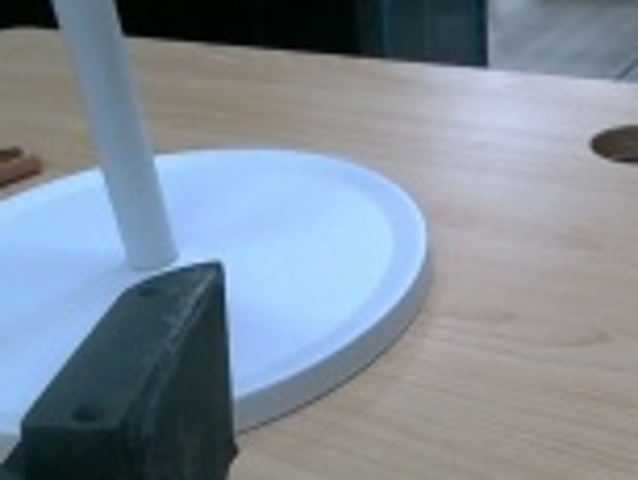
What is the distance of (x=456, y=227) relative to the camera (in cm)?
37.1

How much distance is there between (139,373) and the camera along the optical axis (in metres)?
0.08

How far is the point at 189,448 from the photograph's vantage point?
9.0 centimetres

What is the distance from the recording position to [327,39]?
64.79 inches

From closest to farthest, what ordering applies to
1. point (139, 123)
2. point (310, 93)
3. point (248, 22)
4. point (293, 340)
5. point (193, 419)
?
point (193, 419) < point (293, 340) < point (139, 123) < point (310, 93) < point (248, 22)

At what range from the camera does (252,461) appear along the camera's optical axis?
259 mm

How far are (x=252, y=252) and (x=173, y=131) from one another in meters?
0.18

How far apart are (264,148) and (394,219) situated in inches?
4.15

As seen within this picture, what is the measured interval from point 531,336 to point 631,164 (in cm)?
14.7

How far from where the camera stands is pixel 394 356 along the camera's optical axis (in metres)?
0.30

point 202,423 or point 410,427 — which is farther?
point 410,427

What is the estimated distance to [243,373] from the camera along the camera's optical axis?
280 millimetres

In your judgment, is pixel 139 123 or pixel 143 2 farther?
pixel 143 2

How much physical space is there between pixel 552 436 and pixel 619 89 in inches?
11.75

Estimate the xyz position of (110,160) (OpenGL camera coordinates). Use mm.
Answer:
(-72, 27, -330)

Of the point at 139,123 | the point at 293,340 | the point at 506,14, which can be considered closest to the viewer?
the point at 293,340

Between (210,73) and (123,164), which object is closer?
(123,164)

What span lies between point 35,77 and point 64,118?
10.2 cm

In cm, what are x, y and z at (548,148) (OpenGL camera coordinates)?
(11.1, 4.4, -43.3)

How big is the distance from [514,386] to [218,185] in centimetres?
18.6

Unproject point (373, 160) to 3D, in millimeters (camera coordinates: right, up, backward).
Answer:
(27, 38, -443)

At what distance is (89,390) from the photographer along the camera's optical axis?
0.08m

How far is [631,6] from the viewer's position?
10.220ft
